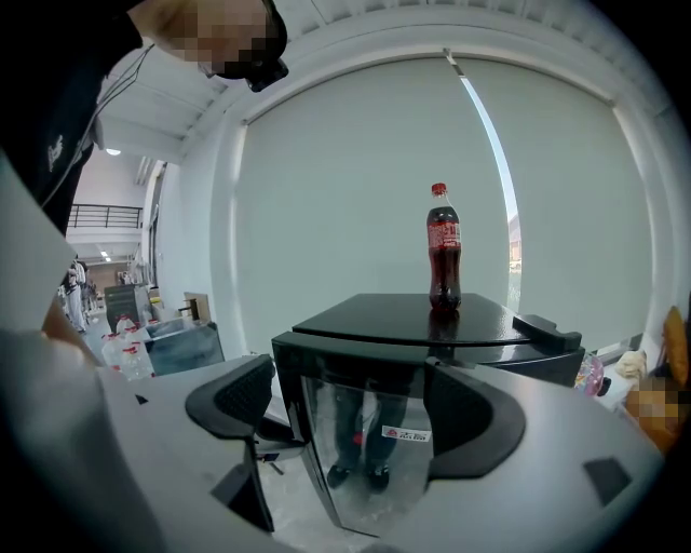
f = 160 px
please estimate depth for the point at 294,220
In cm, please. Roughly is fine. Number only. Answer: 89
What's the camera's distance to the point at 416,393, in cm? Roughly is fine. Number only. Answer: 13
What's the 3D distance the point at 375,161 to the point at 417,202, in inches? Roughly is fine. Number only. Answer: 12
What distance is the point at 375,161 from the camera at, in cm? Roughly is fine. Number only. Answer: 69
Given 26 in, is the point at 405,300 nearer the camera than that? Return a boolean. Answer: True
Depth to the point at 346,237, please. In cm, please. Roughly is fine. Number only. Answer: 79
